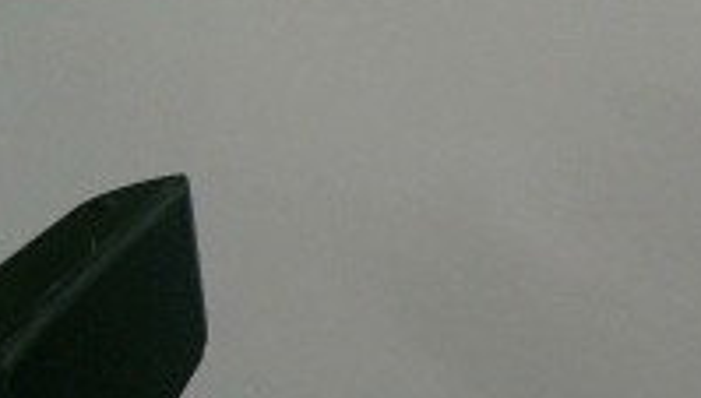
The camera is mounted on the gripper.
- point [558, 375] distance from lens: 20.3 cm
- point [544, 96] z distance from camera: 25.7 cm
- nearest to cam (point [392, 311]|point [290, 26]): Point [392, 311]
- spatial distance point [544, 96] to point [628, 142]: 3.5 cm
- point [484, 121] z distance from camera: 25.9 cm
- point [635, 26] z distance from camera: 26.3 cm
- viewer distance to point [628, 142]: 23.7 cm
